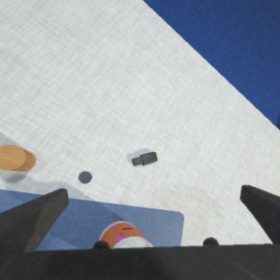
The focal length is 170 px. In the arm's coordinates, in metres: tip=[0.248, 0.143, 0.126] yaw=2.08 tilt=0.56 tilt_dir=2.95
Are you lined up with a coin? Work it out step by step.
Coin: at (85, 177)
Spot straight below the gripper: (111, 183)
Error right in the picture ~ -0.042 m
Error up in the picture ~ 0.012 m
Picture right, in the arm's axes = (cos(yaw), sin(yaw)) = (cos(2.08), sin(2.08)) = (-0.487, 0.873)
Picture up, in the arm's axes = (-sin(yaw), cos(yaw)) = (-0.873, -0.487)
Move = error right * picture right + error up * picture up = -0.042 * (-0.487, 0.873) + 0.012 * (-0.873, -0.487) = (0.010, -0.043) m
Goal = tip + move = (0.248, 0.143) + (0.010, -0.043) = (0.258, 0.100) m
Distance to move = sqrt(0.010**2 + (-0.043)**2) = 0.044 m
Lined up (within 0.02 m)? 0.044 >= 0.02, so no
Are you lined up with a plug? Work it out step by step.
Plug: at (145, 158)
Spot straight below the gripper: (111, 183)
Error right in the picture ~ 0.060 m
Error up in the picture ~ 0.044 m
Picture right, in the arm's axes = (cos(yaw), sin(yaw)) = (cos(2.08), sin(2.08)) = (-0.487, 0.873)
Picture up, in the arm's axes = (-sin(yaw), cos(yaw)) = (-0.873, -0.487)
Move = error right * picture right + error up * picture up = 0.060 * (-0.487, 0.873) + 0.044 * (-0.873, -0.487) = (-0.068, 0.031) m
Goal = tip + move = (0.248, 0.143) + (-0.068, 0.031) = (0.180, 0.174) m
Distance to move = sqrt((-0.068)**2 + 0.031**2) = 0.075 m
Lined up (within 0.02 m)? 0.075 >= 0.02, so no
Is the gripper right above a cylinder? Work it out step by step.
Cylinder: at (13, 158)
Spot straight below the gripper: (111, 183)
Error right in the picture ~ -0.125 m
Error up in the picture ~ 0.037 m
Picture right, in the arm's axes = (cos(yaw), sin(yaw)) = (cos(2.08), sin(2.08)) = (-0.487, 0.873)
Picture up, in the arm's axes = (-sin(yaw), cos(yaw)) = (-0.873, -0.487)
Move = error right * picture right + error up * picture up = -0.125 * (-0.487, 0.873) + 0.037 * (-0.873, -0.487) = (0.029, -0.127) m
Goal = tip + move = (0.248, 0.143) + (0.029, -0.127) = (0.277, 0.016) m
Distance to move = sqrt(0.029**2 + (-0.127)**2) = 0.130 m
Lined up (within 0.02 m)? 0.130 >= 0.02, so no
